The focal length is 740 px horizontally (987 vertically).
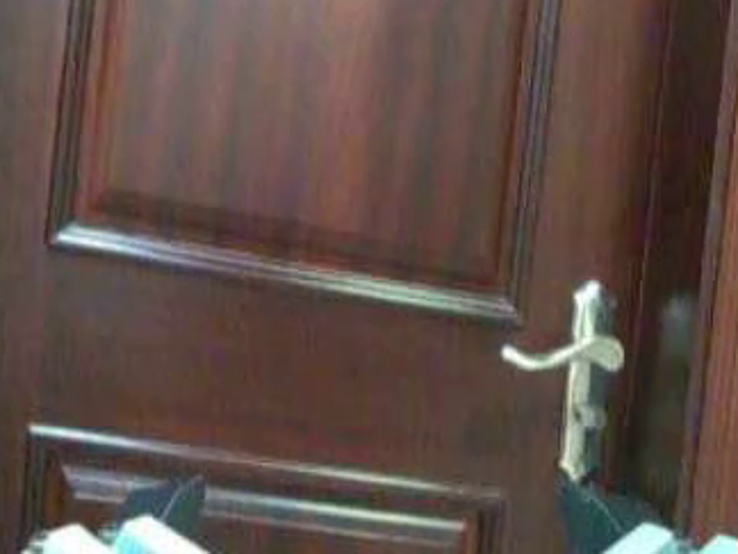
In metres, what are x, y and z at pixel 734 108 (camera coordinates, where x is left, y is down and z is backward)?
(-0.309, -0.107, -0.625)

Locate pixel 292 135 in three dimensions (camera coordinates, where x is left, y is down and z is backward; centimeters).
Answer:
(6.9, -9.8, -67.2)

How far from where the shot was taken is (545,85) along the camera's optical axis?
70.5 centimetres

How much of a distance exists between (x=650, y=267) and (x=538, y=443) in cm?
16.3

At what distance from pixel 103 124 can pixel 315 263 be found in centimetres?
21.1

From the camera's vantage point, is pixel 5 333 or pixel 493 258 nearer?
pixel 5 333

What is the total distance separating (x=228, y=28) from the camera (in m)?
0.66

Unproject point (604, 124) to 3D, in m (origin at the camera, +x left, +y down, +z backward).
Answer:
(-0.229, -0.111, -0.715)

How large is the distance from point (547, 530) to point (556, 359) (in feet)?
0.46

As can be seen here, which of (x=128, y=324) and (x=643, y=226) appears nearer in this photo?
(x=128, y=324)

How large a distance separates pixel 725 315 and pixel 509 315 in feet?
0.60

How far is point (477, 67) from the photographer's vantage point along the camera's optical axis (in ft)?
2.28

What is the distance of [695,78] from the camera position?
0.67m

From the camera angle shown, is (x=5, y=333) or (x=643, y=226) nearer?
(x=5, y=333)

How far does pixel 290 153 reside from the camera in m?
0.67

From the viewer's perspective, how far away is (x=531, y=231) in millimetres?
708

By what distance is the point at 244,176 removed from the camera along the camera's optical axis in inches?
26.23

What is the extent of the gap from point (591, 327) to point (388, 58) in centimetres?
27.1

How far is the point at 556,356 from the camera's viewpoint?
0.66m

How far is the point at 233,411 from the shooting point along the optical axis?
2.202 feet

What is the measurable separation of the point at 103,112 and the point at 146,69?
48mm
